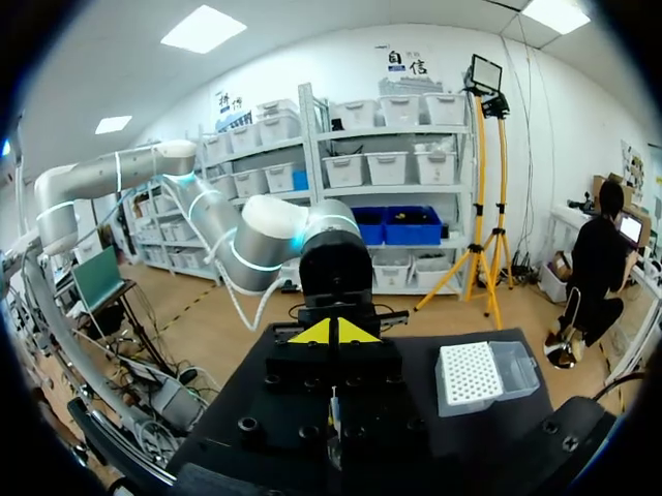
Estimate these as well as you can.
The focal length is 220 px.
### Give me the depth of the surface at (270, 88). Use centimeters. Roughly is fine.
184cm

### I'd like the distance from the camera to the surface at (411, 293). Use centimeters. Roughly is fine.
170cm

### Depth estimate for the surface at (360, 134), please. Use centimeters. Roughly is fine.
136cm

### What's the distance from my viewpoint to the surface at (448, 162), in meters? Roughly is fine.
1.24m

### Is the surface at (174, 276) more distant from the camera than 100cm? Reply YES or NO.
YES

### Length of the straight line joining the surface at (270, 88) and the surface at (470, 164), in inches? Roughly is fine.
82in

